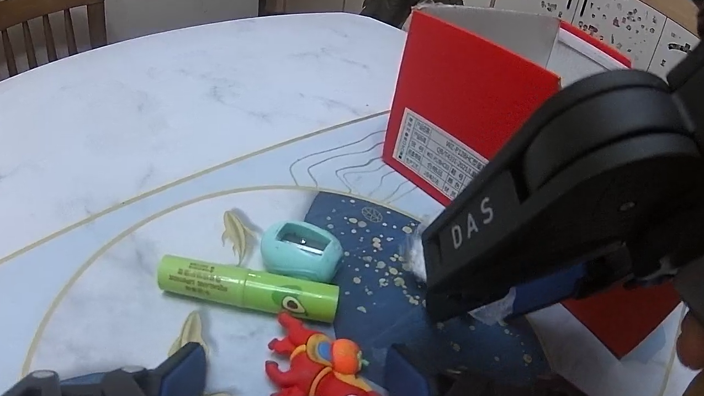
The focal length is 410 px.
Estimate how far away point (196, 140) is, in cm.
27.4
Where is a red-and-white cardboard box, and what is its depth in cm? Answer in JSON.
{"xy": [478, 70], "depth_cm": 18.5}
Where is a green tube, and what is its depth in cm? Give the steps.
Pixel: (245, 288)
Edges: (157, 271), (337, 305)
Size in pixels = √((337 − 157)² + (305 − 271)²) = 183 px
True size ≈ 8.0 cm
Distance from the camera = focal length × true size / size in pixels = 410 × 8.0 / 183 = 17.9 cm
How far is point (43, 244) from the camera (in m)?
0.198
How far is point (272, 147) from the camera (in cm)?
27.4
